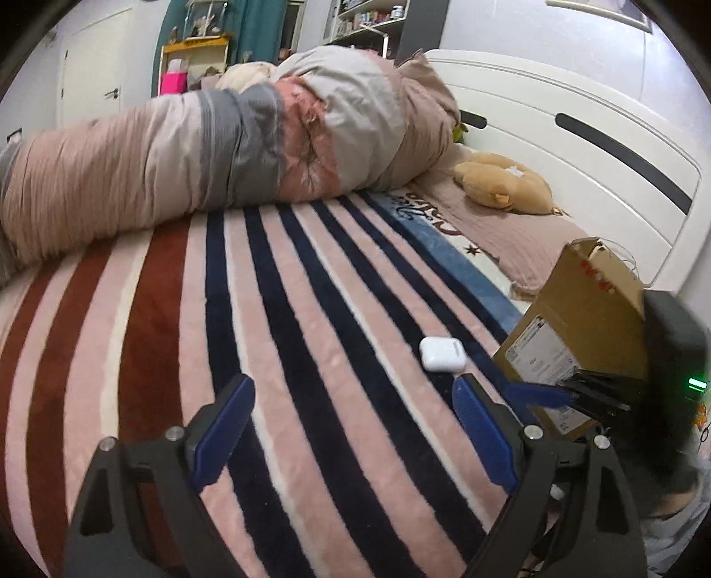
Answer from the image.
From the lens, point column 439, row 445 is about 21.7 cm away.
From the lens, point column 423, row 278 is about 40.8 cm away.
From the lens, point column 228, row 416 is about 8.5 cm away.
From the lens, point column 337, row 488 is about 17.6 cm away.
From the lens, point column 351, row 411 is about 23.2 cm away.
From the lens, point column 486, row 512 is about 16.5 cm away.
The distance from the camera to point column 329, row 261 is 40.2 cm.
